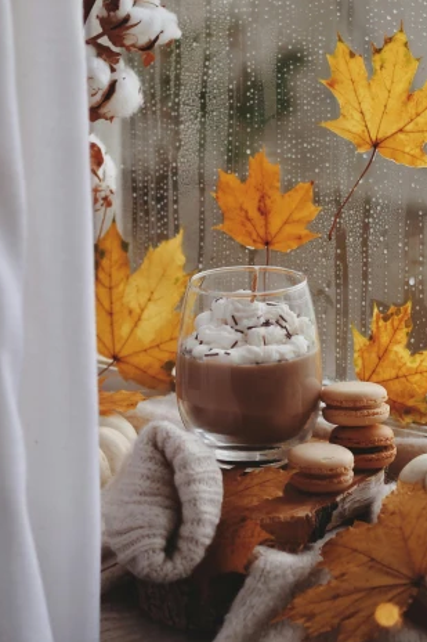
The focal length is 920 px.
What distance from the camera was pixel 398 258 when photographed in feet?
3.32

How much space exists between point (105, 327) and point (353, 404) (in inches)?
13.0

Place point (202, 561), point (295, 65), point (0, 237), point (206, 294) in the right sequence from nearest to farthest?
1. point (0, 237)
2. point (202, 561)
3. point (206, 294)
4. point (295, 65)

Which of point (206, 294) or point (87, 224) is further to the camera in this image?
point (206, 294)

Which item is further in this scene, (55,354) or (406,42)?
(406,42)

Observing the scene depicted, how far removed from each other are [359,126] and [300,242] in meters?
0.14

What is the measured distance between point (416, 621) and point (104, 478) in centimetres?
34

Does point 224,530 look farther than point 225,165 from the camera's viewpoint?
No

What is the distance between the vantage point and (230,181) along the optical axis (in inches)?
42.1

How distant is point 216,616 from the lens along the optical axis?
0.75m

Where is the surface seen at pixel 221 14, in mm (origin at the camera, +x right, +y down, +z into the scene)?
(10, -358, 1105)

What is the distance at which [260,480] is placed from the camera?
0.81 m

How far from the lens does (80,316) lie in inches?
25.7

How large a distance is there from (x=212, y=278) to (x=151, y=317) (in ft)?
0.38

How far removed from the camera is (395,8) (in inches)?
38.4

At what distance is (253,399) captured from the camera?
84 cm

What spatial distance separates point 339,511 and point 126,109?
0.45m

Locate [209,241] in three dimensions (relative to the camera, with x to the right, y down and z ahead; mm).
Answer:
(-5, -100, 1173)

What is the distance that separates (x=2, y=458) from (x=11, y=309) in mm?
98

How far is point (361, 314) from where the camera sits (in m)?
1.06

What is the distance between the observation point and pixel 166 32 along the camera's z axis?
96 centimetres

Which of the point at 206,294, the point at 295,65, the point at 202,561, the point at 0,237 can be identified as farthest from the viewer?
the point at 295,65

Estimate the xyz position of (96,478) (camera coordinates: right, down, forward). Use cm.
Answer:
(-9, 11, 67)
